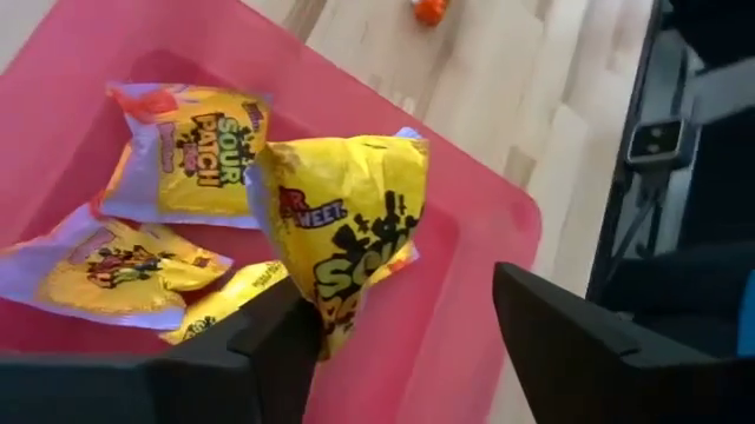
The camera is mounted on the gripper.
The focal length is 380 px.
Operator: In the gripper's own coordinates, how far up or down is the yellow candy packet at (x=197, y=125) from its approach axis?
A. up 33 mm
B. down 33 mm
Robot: A
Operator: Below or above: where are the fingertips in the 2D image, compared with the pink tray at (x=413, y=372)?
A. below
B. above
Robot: B
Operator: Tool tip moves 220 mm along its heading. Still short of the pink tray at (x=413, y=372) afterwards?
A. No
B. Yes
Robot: A
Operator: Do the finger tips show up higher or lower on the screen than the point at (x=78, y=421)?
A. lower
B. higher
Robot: B
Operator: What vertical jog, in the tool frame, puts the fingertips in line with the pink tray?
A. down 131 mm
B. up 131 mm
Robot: A
